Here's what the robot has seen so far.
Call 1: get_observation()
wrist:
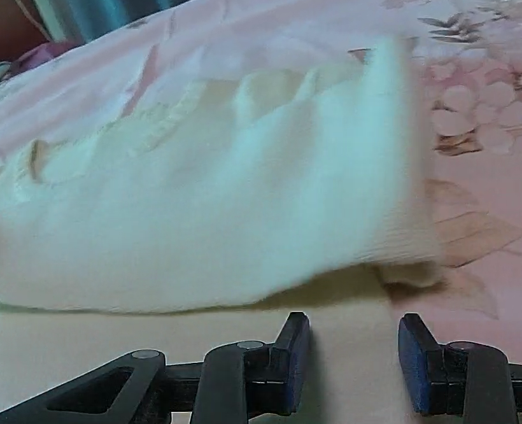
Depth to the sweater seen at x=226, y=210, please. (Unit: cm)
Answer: roughly 22.3 cm
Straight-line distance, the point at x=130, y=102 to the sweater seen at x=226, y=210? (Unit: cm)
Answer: roughly 18.4 cm
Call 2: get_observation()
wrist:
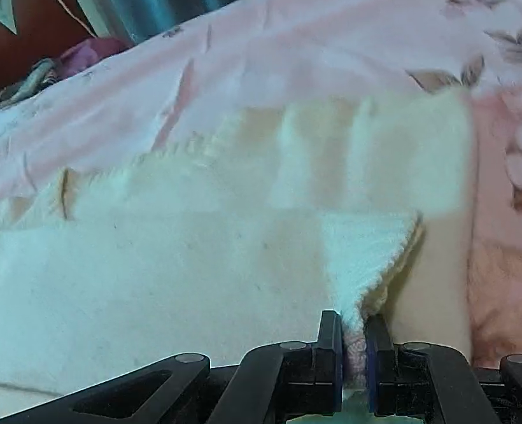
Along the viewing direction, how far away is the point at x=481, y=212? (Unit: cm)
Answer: roughly 18.4 cm
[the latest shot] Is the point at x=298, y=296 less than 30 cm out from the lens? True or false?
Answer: true
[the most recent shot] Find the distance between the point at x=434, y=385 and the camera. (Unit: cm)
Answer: roughly 7.7 cm
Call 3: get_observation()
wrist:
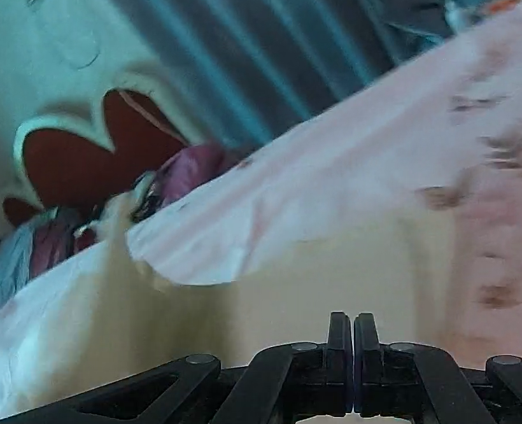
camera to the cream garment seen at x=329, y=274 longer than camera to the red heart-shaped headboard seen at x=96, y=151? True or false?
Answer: false
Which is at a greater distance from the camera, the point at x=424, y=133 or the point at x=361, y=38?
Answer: the point at x=361, y=38
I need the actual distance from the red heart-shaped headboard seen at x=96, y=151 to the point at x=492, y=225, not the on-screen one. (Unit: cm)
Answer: roughly 201.0 cm
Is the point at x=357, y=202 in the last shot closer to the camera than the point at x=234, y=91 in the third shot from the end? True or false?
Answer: false
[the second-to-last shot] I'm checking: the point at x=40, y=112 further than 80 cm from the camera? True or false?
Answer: false
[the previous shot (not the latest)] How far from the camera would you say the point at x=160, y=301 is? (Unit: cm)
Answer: roughly 21.5 cm
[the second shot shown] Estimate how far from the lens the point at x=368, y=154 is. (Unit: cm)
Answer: roughly 22.3 cm
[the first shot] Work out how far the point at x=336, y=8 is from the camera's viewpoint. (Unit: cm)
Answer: roughly 36.3 cm
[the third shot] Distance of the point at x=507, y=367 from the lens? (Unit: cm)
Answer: roughly 8.0 cm
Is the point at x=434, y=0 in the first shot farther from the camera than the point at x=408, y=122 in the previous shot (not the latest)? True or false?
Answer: true
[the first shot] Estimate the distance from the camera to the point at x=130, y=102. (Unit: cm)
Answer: roughly 36.0 cm
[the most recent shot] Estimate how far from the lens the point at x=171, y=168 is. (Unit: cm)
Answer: roughly 189.9 cm
